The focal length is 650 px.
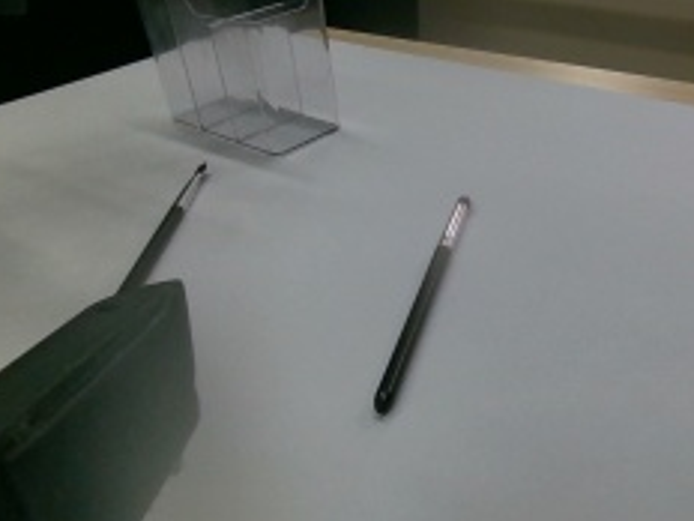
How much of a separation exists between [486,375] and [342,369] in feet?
0.184

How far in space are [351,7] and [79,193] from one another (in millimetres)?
1068

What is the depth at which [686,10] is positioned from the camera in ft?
4.386

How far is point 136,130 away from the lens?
0.503 metres

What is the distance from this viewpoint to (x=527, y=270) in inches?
11.41

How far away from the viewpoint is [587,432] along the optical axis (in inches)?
8.25

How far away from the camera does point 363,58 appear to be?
59.0cm

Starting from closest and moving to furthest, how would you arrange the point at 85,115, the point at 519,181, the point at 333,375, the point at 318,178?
the point at 333,375 → the point at 519,181 → the point at 318,178 → the point at 85,115

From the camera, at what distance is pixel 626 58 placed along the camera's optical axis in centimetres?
148.4

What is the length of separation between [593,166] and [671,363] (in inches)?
6.55

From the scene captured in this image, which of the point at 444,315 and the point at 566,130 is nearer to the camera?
the point at 444,315

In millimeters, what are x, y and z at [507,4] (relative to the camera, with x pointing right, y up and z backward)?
(413, 661, -1629)

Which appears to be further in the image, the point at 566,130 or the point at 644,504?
the point at 566,130

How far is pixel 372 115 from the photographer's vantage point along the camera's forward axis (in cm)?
47.4

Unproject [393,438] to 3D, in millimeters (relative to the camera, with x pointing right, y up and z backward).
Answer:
(17, -61, -224)

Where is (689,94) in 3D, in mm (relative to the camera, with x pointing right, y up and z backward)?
(274, 134, -485)

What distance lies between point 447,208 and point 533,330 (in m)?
0.111

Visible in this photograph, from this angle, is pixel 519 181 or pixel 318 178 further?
pixel 318 178

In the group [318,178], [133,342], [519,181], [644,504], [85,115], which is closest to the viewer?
[133,342]

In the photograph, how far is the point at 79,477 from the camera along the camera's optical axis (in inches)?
2.69

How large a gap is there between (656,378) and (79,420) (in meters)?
0.210

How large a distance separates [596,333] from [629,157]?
0.164 meters

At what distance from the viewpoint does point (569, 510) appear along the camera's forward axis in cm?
18.8
